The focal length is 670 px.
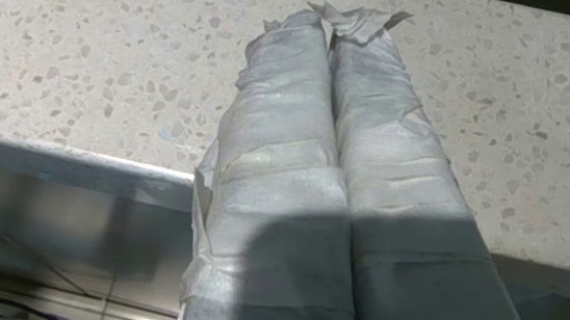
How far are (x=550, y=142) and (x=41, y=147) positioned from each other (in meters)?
0.178

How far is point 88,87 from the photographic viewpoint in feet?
0.766

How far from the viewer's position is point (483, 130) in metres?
0.241

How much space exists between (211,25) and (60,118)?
64 mm

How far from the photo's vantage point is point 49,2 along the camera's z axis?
244 mm

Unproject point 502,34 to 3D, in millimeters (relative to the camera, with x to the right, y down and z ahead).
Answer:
(83, -48, 254)

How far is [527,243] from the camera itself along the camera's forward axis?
0.749 feet

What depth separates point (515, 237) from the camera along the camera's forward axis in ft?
0.750

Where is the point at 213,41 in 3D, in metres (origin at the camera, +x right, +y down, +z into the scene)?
(-0.027, -0.044, 0.243)

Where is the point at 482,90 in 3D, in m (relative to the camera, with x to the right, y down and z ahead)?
(0.072, -0.026, 0.246)

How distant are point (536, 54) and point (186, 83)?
0.431ft

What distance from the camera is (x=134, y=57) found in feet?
0.782

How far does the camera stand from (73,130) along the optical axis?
22.8 cm

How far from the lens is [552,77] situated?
0.821 ft

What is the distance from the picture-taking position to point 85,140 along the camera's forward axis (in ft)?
0.745

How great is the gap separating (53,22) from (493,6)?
0.168 m
